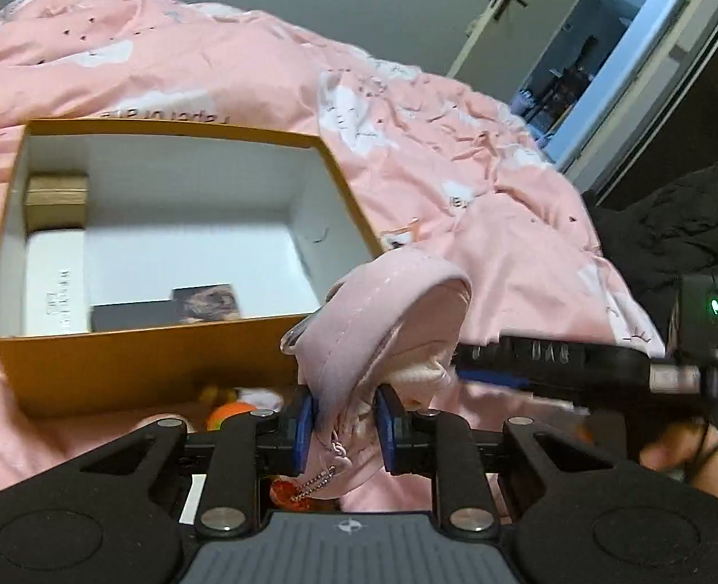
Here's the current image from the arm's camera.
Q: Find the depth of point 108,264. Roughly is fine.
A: 35 cm
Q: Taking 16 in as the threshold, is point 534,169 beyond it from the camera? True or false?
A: True
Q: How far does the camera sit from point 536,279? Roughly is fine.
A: 43 cm
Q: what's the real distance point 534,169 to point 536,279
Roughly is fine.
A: 48 cm
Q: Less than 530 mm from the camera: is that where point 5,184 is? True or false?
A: True
